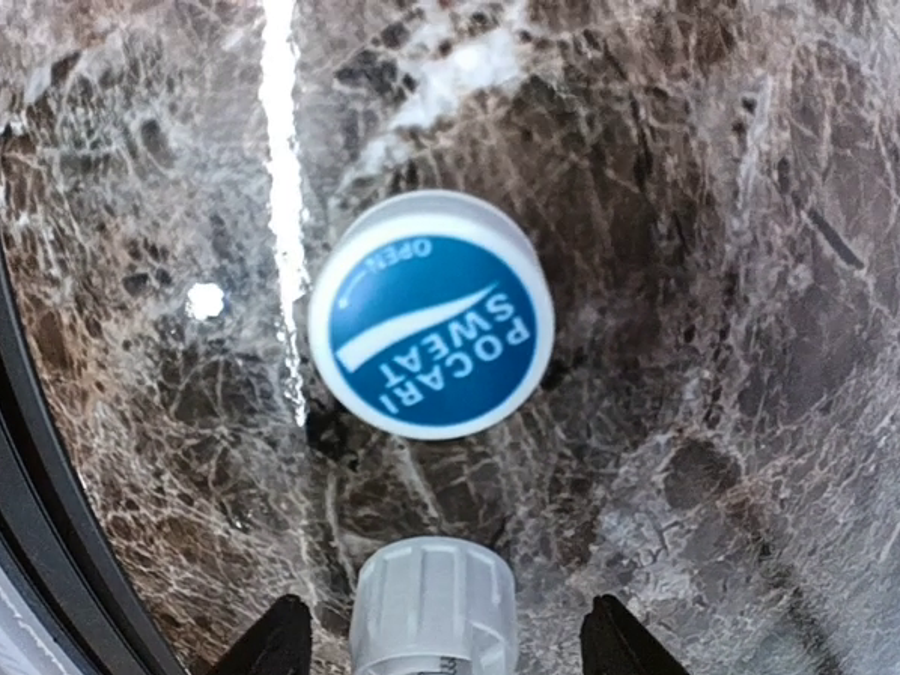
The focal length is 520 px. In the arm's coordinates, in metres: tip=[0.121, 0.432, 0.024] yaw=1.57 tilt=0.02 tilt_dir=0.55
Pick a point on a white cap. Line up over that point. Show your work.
White cap: at (435, 615)
Spot straight below the gripper: (448, 623)
Gap right in the image ~ -0.002 m
Gap up in the image ~ 0.015 m
Image right, in the arm's axes = (cos(yaw), sin(yaw)) = (cos(1.57), sin(1.57)) = (0.001, 1.000)
Image up, in the arm's axes = (-sin(yaw), cos(yaw)) = (-1.000, 0.001)
Move = gap right * image right + gap up * image up = -0.002 * (0.001, 1.000) + 0.015 * (-1.000, 0.001) = (-0.015, -0.002) m
Target = tip + move = (0.121, 0.432) + (-0.015, -0.002) = (0.106, 0.430) m
Distance to move = sqrt((-0.015)**2 + (-0.002)**2) = 0.015 m
Lined up to begin with (within 0.02 m)? 0.015 < 0.02, so yes
